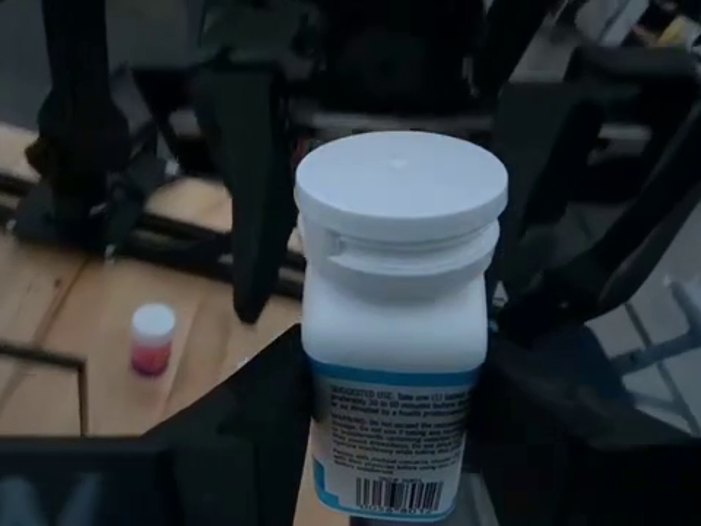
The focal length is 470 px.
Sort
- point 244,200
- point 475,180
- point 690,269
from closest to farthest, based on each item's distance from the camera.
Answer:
1. point 475,180
2. point 244,200
3. point 690,269

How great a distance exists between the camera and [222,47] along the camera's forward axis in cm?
15.9

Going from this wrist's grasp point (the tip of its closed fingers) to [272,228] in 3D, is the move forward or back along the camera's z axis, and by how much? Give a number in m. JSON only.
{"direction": "forward", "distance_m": 0.039}

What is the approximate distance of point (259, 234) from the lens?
138mm

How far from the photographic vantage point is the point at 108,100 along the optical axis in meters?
0.464

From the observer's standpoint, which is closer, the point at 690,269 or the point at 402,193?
the point at 402,193

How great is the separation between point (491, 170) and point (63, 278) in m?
0.558

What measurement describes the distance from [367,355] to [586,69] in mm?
112

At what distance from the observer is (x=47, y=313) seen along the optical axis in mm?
486

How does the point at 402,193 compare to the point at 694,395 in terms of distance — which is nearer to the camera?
the point at 402,193

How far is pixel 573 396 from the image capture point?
0.071 m

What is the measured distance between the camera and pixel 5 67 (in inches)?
78.25

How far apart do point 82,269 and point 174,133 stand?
43.4 centimetres

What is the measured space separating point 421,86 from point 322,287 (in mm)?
104

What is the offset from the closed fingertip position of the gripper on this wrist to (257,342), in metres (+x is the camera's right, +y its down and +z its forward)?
(-0.117, 0.073, 0.442)

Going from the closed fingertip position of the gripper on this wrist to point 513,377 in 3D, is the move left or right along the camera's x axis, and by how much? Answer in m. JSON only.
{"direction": "right", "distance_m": 0.018}

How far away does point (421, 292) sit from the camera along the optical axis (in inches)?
3.21

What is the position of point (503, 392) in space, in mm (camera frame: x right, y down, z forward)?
(26, 22, 79)

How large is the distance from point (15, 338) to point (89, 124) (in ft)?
0.731

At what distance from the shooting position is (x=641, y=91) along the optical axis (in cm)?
14.0

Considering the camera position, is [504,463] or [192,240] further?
[192,240]

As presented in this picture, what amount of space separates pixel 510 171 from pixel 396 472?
0.088 m

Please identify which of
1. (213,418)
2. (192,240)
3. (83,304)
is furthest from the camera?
(192,240)

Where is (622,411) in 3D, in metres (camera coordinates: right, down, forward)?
(0.039, 0.021, 0.067)

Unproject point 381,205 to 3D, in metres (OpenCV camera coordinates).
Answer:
(0.005, -0.009, 0.077)

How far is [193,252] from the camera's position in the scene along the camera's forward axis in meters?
0.583

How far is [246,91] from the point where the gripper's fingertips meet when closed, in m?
0.094
